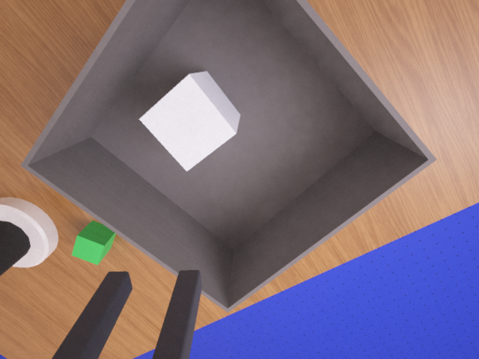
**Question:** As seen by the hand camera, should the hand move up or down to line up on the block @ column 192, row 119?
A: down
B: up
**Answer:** B

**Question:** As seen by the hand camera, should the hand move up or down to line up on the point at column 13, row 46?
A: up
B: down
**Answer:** A

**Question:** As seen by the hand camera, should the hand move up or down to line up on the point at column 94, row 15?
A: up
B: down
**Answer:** A

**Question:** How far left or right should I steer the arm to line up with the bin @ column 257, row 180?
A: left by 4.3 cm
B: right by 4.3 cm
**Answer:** B

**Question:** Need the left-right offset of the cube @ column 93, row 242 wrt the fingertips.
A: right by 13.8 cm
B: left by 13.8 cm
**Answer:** B

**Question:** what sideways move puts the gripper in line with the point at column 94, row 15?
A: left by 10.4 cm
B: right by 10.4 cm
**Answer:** A

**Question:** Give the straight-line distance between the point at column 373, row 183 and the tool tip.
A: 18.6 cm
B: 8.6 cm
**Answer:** A

